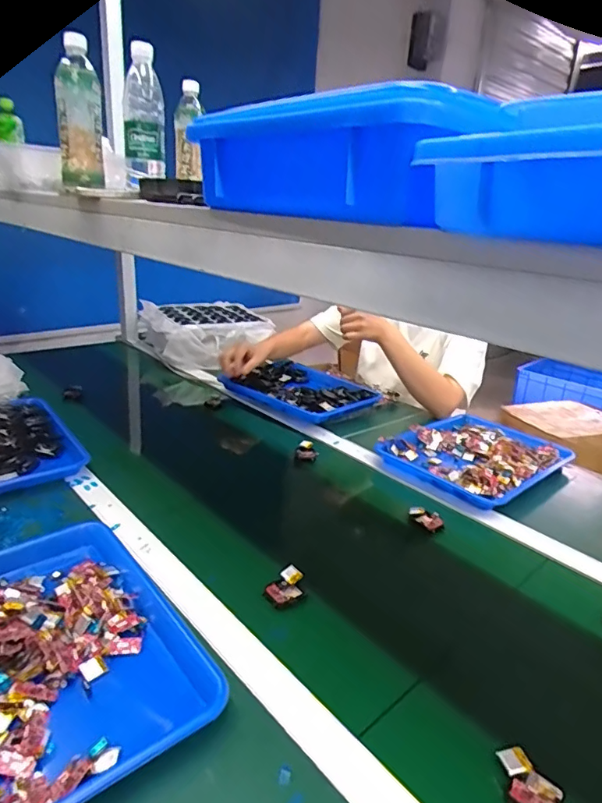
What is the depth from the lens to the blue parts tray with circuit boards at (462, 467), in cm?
96.9
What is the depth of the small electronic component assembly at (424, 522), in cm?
76.8
